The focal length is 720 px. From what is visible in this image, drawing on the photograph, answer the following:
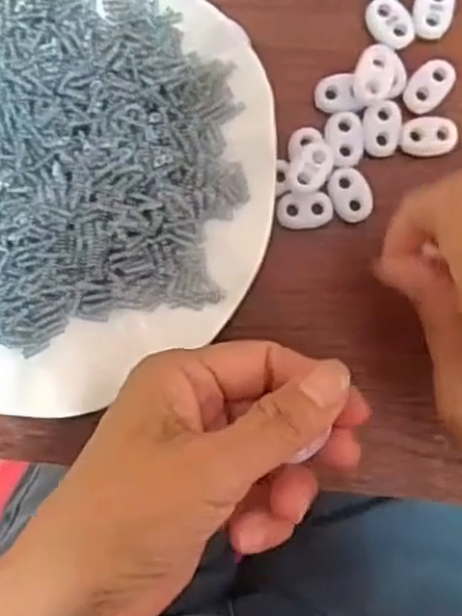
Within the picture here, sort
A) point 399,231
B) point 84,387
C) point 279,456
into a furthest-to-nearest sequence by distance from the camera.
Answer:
point 84,387 → point 399,231 → point 279,456

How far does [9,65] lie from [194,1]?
0.255 ft

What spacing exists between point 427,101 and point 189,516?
0.644 ft

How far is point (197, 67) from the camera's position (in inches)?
11.36

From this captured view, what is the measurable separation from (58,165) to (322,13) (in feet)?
0.426

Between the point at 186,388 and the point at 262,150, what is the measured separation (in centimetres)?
10.0

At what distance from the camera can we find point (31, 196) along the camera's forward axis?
0.950 feet

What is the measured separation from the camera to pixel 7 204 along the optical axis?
289mm

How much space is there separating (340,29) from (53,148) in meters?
0.131

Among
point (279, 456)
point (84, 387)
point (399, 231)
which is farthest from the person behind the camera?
point (84, 387)

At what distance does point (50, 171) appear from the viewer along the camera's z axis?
289mm

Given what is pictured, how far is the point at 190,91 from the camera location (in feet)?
0.944

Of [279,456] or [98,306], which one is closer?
[279,456]

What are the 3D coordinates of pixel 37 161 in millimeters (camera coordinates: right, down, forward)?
(-79, -60, 290)

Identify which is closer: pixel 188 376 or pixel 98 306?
pixel 188 376

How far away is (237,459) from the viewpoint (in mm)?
223

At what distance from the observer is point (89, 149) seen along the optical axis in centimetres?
28.7

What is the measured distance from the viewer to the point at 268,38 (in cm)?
31.5

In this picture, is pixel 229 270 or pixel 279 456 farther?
pixel 229 270

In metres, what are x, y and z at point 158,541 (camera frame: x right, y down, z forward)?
(-0.022, 0.071, 0.216)

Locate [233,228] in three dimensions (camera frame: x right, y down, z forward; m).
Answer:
(0.000, -0.031, 0.288)

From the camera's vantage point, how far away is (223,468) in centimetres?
21.8

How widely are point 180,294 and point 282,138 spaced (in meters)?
0.078
